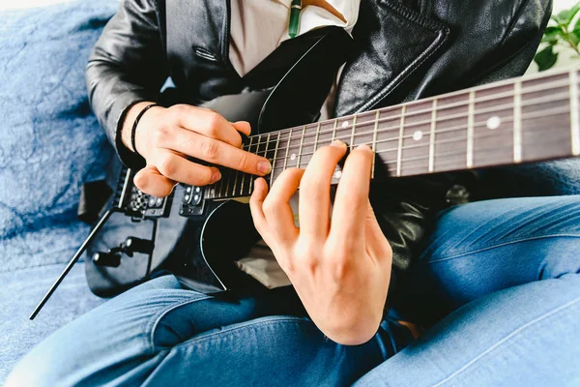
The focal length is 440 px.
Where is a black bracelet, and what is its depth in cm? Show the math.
Position in the image: (135, 126)
Edge pixels: (133, 151), (148, 104)
Size in the image = √((148 − 133)² + (151 − 104)²) = 49 px
Physical size ≈ 5.3 cm
Distance from the camera = focal length × physical size / size in the image = 440 × 5.3 / 49 = 47.6 cm
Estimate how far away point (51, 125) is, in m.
0.63
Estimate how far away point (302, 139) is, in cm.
37.2
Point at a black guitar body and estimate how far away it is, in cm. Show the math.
Position in the image: (201, 219)
Edge pixels: (114, 294), (342, 31)
Size in the image = √((342 − 114)² + (294 − 31)²) = 348 px
Physical size ≈ 37.7 cm
Distance from the camera = focal length × physical size / size in the image = 440 × 37.7 / 348 = 47.7 cm
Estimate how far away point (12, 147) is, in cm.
62.0
